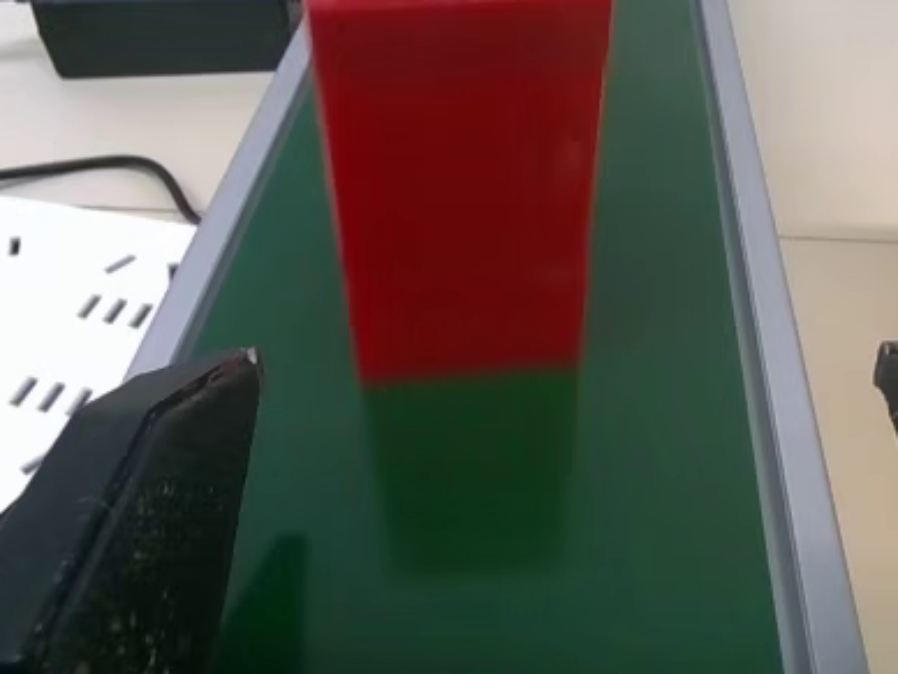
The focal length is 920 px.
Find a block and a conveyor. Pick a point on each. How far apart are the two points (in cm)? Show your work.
Block: pixel (459, 142), depth ~ 10.0 cm
Conveyor: pixel (519, 496), depth ~ 11.1 cm
Difference in the image plane ~ 4.2 cm
Depth difference = 11.1 - 10.0 = 1.1 cm
Straight-line distance = sqrt(difference in the image plane**2 + depth difference**2) = sqrt(4.2**2 + 1.1**2) = 4.3 cm
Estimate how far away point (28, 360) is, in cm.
18.8
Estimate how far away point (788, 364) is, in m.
0.13
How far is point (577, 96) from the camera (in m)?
0.10
